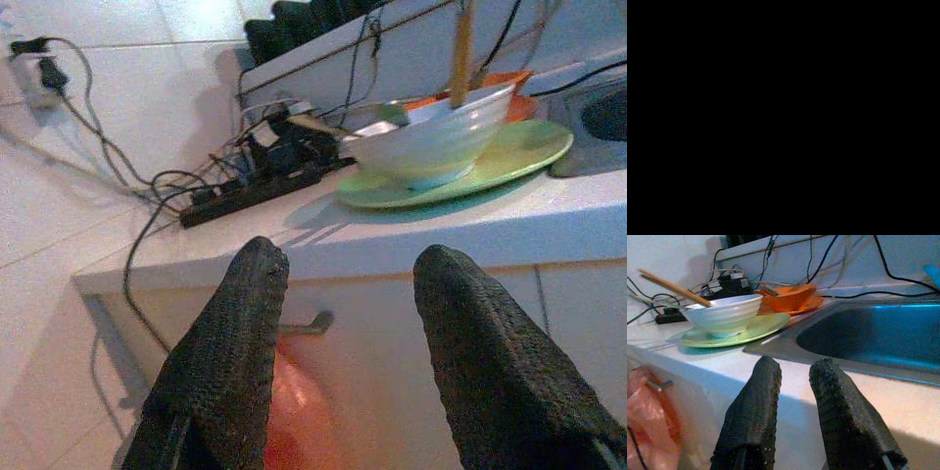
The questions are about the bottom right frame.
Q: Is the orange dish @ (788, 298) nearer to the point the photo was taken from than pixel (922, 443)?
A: No.
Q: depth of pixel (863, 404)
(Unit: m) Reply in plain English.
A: The depth of pixel (863, 404) is 0.066 m.
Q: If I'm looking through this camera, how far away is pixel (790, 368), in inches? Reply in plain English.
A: Pixel (790, 368) has a depth from the camera of 9.6 in.
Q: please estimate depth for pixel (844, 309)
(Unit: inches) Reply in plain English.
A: The distance from the camera to pixel (844, 309) is 21.2 in.
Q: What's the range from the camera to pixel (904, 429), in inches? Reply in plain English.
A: The distance between the lens and pixel (904, 429) is 5.3 in.
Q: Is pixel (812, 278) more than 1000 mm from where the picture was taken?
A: No.
